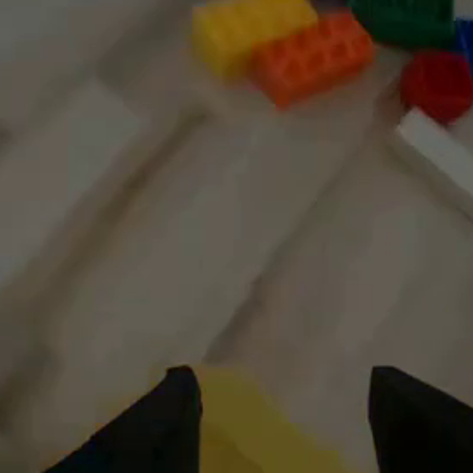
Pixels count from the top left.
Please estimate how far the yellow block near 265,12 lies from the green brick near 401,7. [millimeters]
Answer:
About 83 mm.
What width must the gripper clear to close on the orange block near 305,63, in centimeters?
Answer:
Looks like 3.3 cm.
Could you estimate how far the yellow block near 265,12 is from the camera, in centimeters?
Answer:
It's roughly 30.4 cm from the lens.
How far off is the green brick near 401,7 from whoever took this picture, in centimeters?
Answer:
Close to 32.3 cm.
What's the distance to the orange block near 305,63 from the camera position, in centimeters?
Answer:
29.9 cm.
